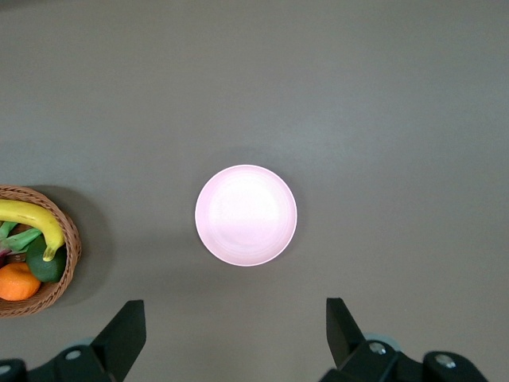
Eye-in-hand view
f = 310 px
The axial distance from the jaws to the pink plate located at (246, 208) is 45 centimeters.
